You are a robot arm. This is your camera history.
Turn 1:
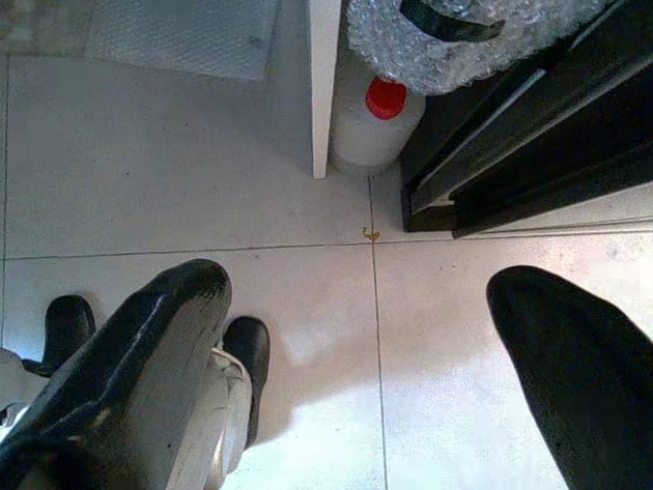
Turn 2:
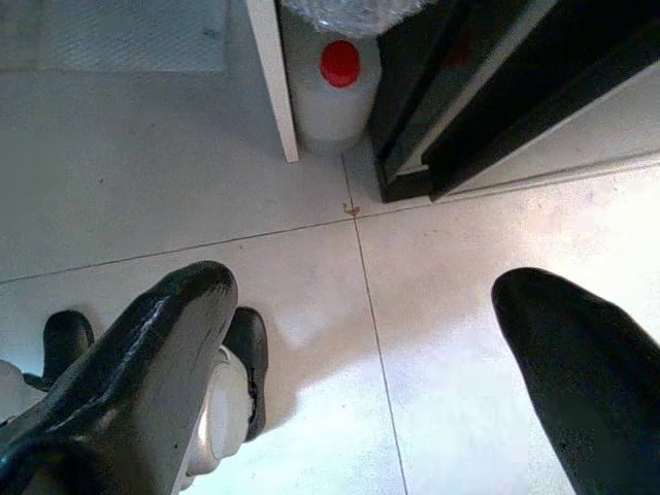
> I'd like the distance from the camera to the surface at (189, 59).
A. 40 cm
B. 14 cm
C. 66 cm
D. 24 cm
C.
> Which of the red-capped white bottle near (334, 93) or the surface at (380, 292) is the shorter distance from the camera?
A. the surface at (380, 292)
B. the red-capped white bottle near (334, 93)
B.
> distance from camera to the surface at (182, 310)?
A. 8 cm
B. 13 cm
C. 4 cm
A.
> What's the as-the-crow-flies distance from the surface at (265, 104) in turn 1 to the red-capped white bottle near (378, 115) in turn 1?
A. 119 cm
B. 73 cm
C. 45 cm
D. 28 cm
D.
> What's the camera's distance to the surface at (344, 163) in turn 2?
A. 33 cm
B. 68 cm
B.
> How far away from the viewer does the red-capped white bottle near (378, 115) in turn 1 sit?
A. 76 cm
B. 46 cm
B.
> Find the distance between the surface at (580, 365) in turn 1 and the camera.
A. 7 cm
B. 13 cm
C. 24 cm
A.
